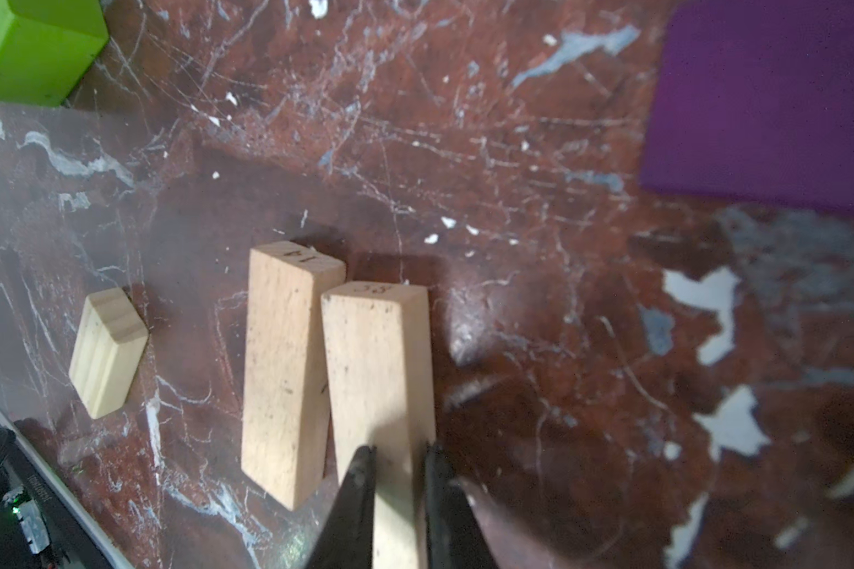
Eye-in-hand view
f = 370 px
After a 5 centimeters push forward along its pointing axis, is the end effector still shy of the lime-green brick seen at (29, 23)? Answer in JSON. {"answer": true}
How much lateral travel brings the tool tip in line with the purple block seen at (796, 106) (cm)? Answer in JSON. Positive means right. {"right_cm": 5.3}
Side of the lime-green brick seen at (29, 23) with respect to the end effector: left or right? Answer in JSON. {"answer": "left"}
